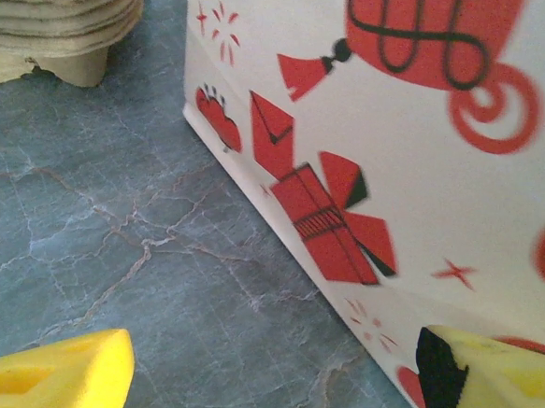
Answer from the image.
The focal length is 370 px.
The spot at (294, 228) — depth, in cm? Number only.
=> 15.6
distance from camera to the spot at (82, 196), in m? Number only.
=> 0.165
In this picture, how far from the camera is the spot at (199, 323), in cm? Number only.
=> 14.9
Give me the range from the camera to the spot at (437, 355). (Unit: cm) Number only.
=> 8.1
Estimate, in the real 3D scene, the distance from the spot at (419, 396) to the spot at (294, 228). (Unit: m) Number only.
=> 0.081
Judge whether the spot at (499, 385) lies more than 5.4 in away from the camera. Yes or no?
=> No.
